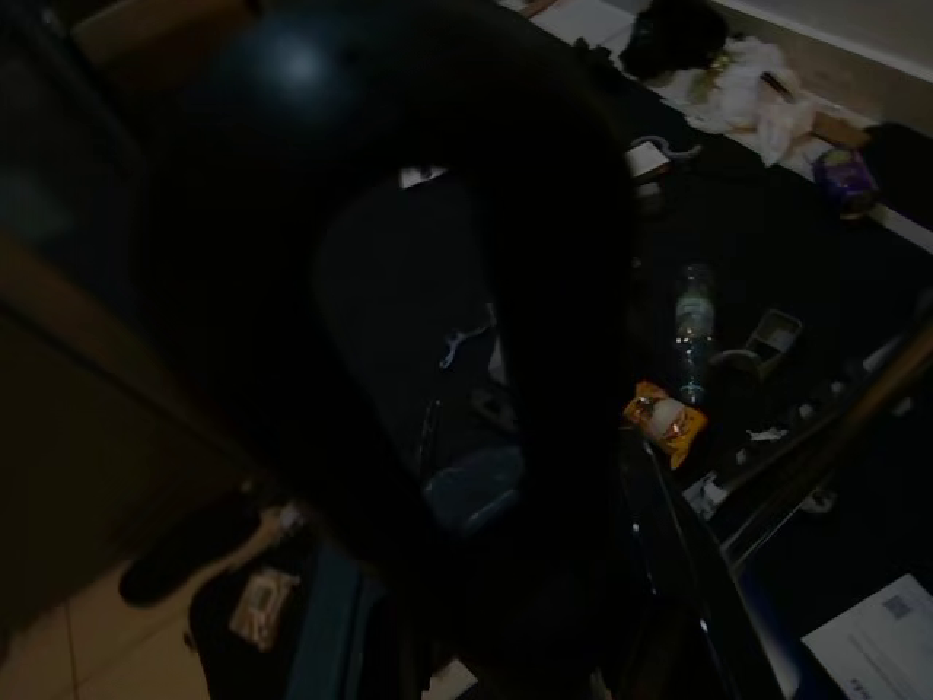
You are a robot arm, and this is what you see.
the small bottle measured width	1.8 inches
